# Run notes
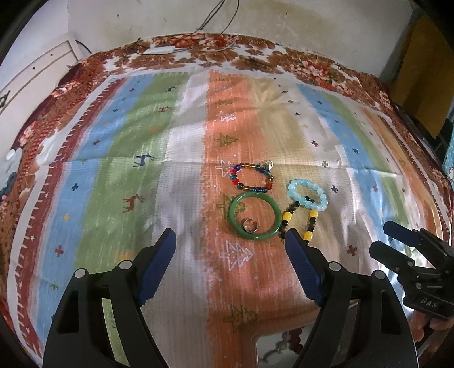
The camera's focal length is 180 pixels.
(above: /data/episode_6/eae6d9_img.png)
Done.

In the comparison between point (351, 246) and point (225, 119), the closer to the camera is point (351, 246).
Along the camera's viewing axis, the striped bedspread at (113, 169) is 0.241 metres out.
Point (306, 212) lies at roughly 0.248 metres from the camera.
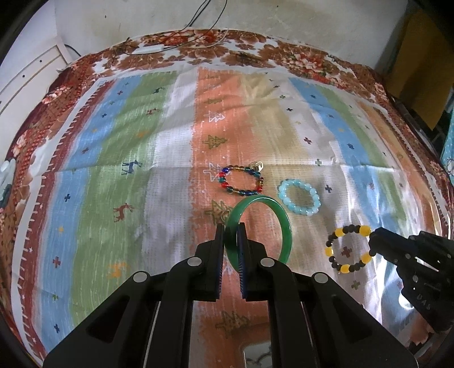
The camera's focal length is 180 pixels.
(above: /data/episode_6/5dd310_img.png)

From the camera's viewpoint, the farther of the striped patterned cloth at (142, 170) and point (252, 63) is point (252, 63).
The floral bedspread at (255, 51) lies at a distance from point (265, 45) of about 0.087 metres.
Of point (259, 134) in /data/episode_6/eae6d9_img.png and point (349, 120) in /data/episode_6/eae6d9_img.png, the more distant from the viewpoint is point (349, 120) in /data/episode_6/eae6d9_img.png.
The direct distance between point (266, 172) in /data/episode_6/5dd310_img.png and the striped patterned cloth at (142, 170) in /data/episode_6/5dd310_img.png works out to 0.199 metres.
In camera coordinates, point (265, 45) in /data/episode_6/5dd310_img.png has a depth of 0.595 metres.
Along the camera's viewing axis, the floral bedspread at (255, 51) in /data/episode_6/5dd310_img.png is 0.578 metres out.
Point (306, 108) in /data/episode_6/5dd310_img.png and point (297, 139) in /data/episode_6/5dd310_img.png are 0.153 metres apart.
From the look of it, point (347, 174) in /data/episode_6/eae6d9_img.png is 0.301 metres from the camera.
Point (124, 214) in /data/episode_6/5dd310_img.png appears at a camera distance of 0.209 metres.
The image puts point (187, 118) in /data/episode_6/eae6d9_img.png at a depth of 0.332 metres.
